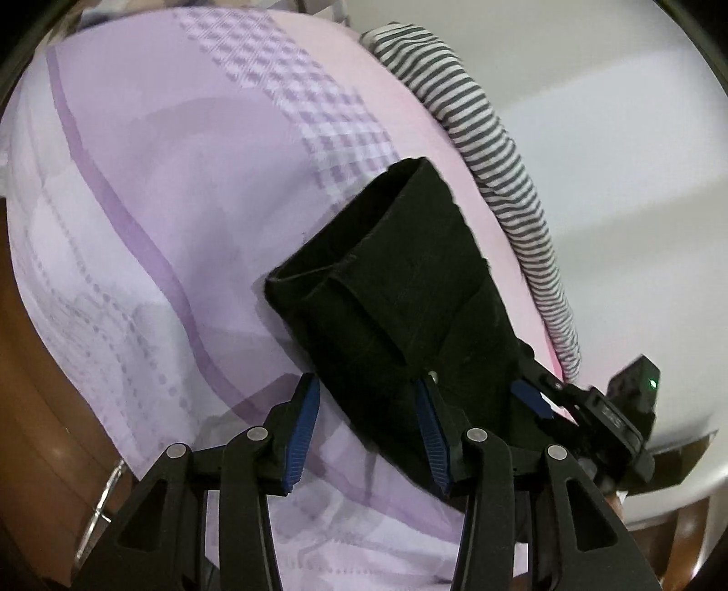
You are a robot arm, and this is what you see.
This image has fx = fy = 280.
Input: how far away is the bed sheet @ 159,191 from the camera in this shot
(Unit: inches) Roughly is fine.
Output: The bed sheet @ 159,191 sits about 4 inches away.
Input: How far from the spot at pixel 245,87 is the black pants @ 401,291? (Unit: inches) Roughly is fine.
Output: Just about 7 inches.
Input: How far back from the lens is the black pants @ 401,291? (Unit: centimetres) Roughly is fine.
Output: Roughly 13 centimetres.
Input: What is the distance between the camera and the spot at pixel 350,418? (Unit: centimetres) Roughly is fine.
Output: I'd estimate 14 centimetres.
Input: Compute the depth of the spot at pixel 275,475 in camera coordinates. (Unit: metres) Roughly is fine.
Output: 0.06 metres.
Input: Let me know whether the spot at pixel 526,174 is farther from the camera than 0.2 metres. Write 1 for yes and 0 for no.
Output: 1
